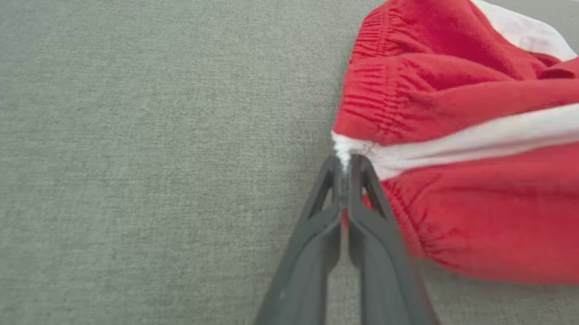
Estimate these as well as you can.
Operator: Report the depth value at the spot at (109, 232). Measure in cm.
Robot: 14.0 centimeters
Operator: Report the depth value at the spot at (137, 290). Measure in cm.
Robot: 13.0 centimeters
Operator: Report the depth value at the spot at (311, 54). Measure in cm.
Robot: 20.4 centimeters
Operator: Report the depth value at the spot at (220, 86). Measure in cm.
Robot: 18.3 centimeters
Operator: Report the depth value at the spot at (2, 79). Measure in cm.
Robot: 17.9 centimeters
